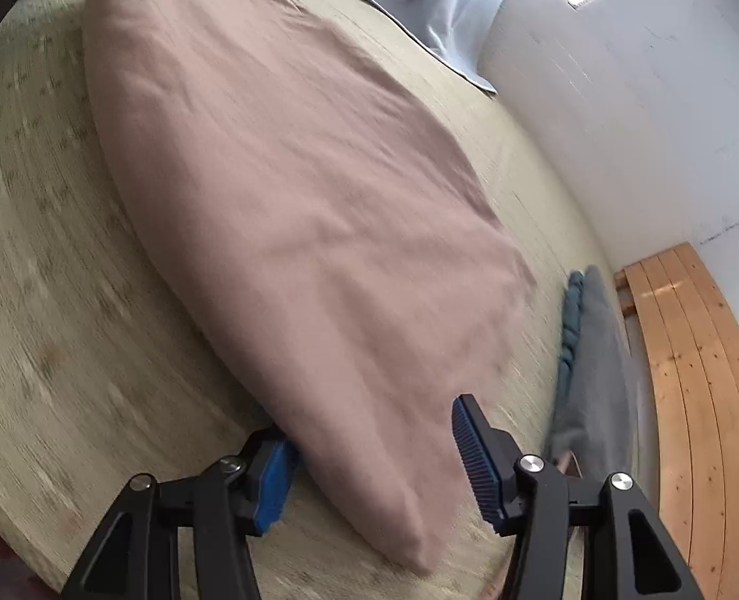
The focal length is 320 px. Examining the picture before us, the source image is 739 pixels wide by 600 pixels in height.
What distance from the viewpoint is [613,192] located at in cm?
99.7

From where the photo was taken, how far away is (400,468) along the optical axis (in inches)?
5.14

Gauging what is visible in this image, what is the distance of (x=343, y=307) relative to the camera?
0.475ft

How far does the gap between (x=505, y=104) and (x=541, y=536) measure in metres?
1.35

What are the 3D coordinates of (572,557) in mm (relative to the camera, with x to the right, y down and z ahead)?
(209, 266, 201)

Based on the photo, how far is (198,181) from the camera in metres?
0.10

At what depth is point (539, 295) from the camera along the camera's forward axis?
337mm

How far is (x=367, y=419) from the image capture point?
12.7 centimetres

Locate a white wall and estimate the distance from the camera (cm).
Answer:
(623, 111), 79.1 cm

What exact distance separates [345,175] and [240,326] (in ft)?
0.39

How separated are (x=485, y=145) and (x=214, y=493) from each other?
0.55 metres

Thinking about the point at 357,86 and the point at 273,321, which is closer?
the point at 273,321

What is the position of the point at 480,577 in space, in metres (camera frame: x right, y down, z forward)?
(0.066, 0.169, 0.132)

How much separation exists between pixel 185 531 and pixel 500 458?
107 mm

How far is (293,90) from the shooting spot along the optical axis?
187 millimetres

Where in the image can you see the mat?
(74, 321)

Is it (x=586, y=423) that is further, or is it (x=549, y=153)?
(x=549, y=153)

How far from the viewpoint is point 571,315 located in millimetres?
350

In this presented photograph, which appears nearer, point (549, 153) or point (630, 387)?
point (630, 387)
